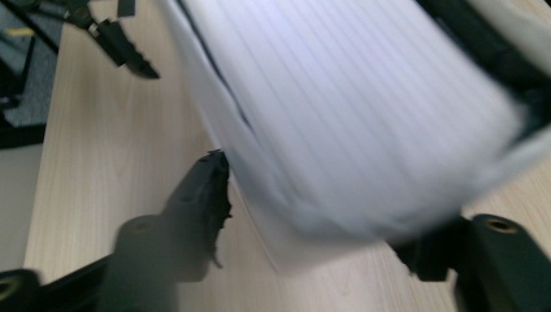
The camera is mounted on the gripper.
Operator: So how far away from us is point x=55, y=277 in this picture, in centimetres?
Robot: Roughly 21.6 cm.
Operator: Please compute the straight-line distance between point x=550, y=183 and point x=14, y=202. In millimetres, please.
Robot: Roughly 539 mm.
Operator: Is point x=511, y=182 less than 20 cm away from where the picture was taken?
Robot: Nope.
